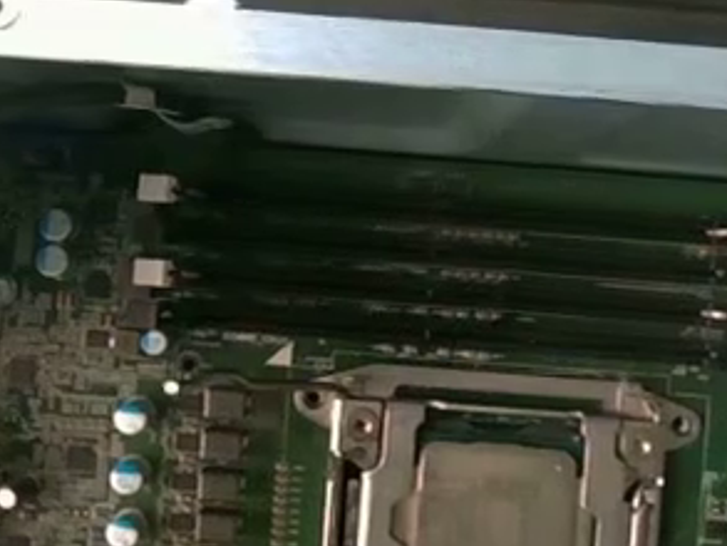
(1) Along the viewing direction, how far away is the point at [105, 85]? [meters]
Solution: roughly 0.199 m
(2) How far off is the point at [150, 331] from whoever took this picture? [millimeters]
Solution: roughly 242 mm
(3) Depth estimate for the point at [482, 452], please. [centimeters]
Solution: roughly 24.4 cm
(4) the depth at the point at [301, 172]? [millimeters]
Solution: roughly 250 mm
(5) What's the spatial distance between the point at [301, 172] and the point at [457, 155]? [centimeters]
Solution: roughly 4.0 cm
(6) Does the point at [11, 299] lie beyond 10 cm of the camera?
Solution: yes
